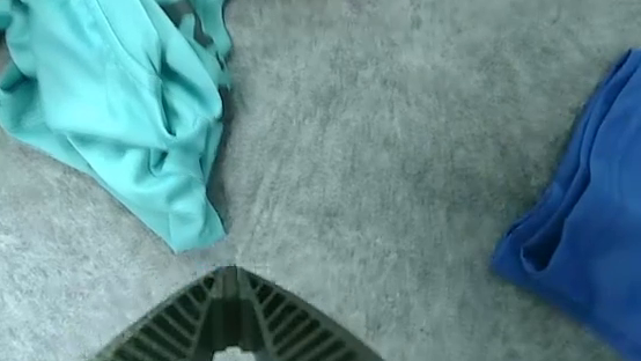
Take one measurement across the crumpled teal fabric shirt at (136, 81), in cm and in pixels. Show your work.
Real span ≈ 11.9 cm
Endpoints: (0, 76), (229, 86)
Span in pixels = √((229 − 0)² + (86 − 76)²) = 229 px
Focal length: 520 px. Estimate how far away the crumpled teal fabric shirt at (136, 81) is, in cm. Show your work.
Distance from the camera = focal length × real span / span in pixels = 520 × 11.9 / 229 = 27.0 cm
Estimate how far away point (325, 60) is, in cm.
29.0
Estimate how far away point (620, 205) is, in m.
0.254
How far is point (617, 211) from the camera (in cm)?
25.3
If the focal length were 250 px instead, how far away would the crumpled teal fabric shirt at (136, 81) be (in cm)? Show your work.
Distance from the camera = focal length × real span / span in pixels = 250 × 11.9 / 229 = 13.0 cm
